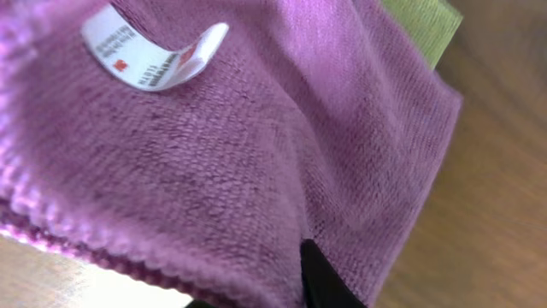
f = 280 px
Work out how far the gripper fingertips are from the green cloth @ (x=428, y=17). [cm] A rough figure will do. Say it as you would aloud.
fourteen centimetres
